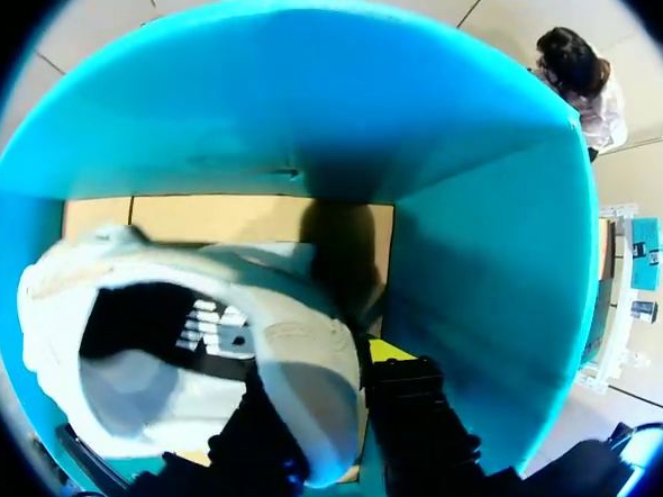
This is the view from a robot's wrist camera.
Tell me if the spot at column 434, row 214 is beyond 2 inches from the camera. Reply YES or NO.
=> YES.
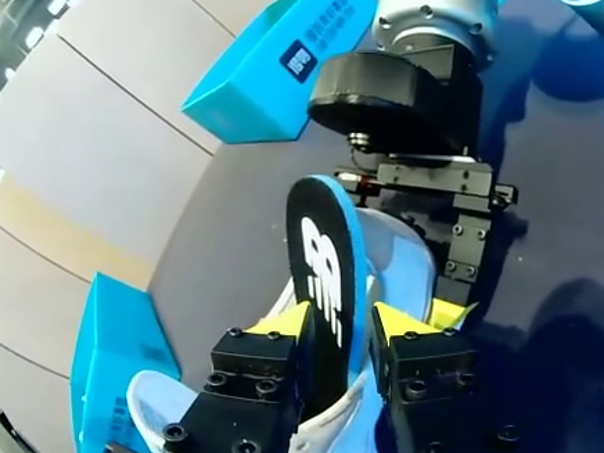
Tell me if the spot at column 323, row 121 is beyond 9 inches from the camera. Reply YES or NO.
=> NO.
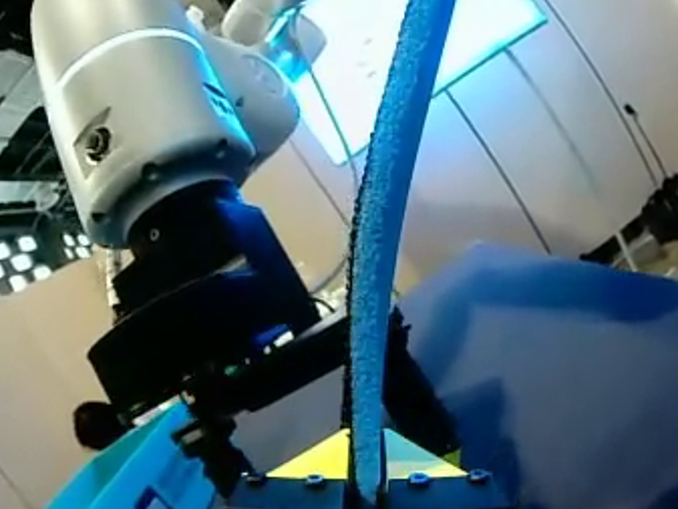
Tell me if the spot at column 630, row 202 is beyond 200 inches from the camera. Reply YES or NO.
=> NO.
